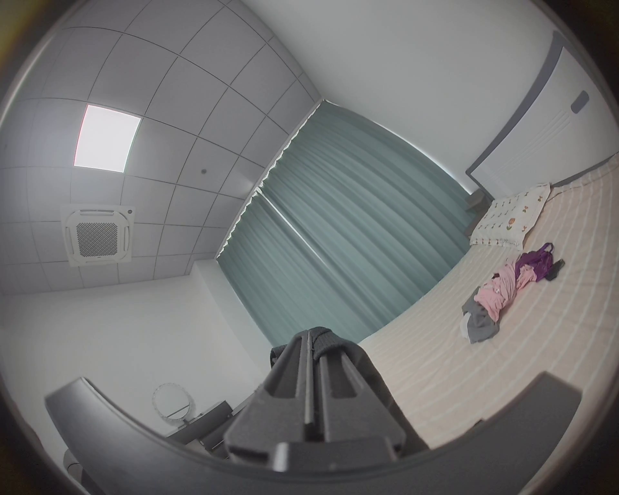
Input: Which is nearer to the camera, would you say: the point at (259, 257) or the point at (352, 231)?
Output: the point at (352, 231)
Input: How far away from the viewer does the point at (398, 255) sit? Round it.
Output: 1.6 m
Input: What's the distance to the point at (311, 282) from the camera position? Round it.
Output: 2.1 m
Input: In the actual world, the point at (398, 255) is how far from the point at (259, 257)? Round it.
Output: 1.9 m
